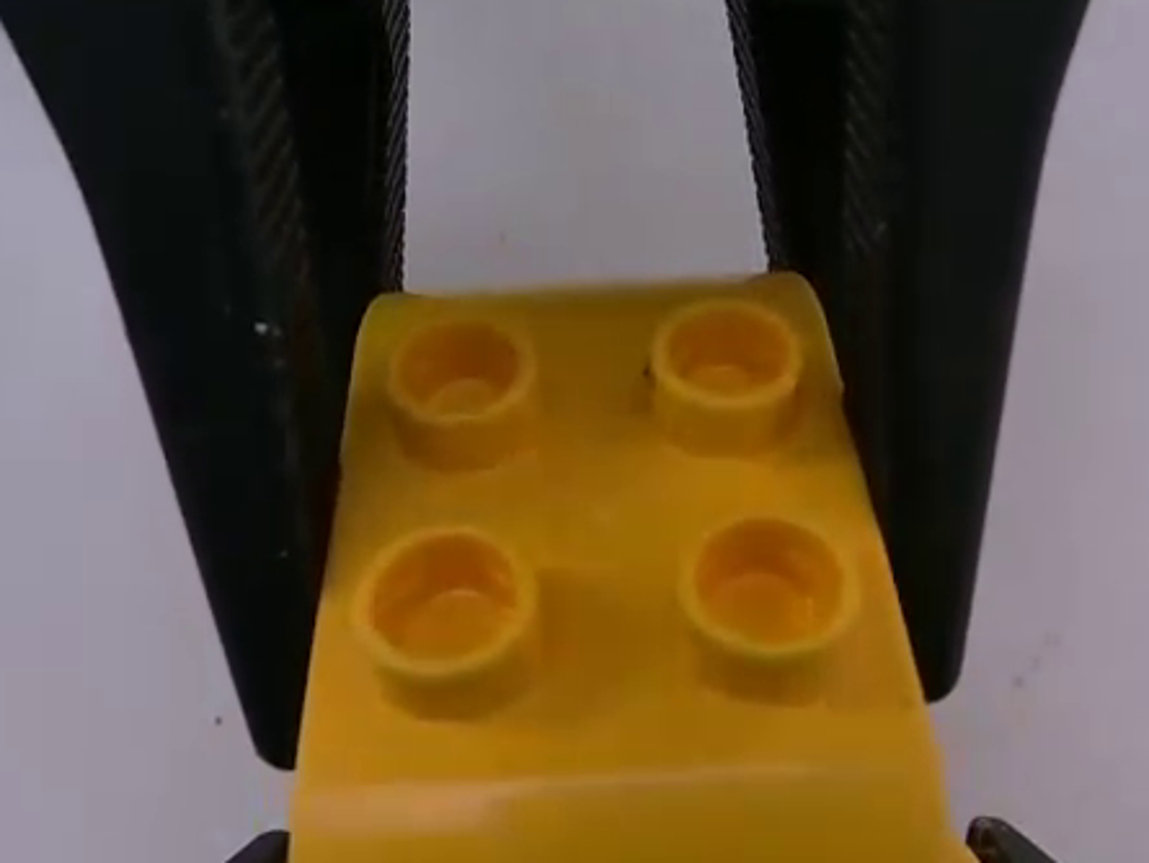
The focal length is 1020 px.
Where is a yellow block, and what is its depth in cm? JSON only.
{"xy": [628, 851], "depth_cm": 4.7}
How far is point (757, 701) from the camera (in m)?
0.050
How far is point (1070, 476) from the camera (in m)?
0.135
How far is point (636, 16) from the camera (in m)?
0.211
